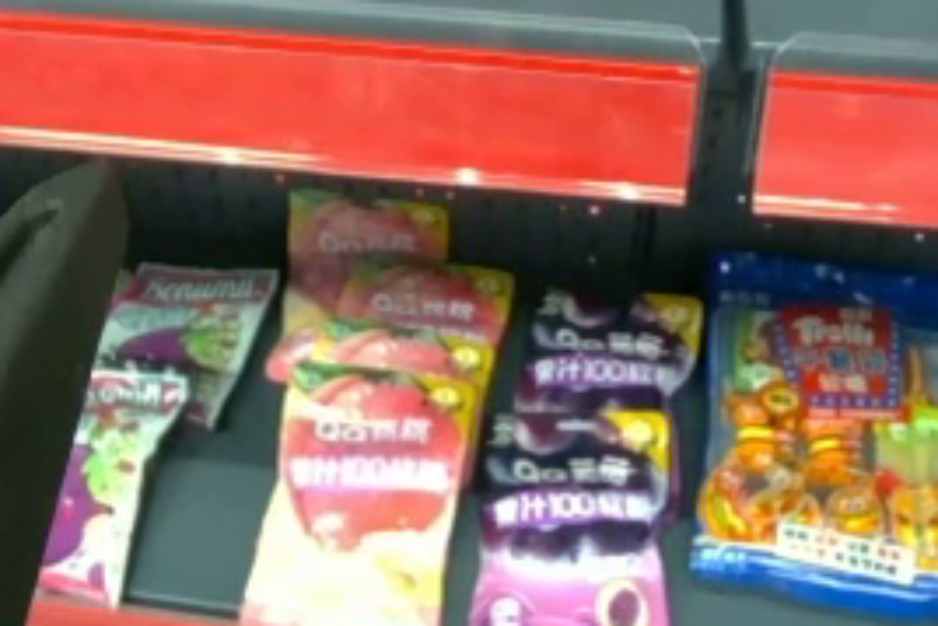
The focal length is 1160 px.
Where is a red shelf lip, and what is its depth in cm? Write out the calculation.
Position in the image: (425, 113)
Edge pixels: (23, 145), (33, 16)
Apparent size = √((33 − 23)² + (145 − 16)²) = 129 px
Physical size ≈ 4.0 cm
Distance = focal length × physical size ÷ apparent size = 1160 × 4.0 ÷ 129 = 36.0 cm
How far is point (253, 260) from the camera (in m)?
0.808
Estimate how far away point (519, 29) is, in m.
0.332
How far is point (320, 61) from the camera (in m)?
0.337
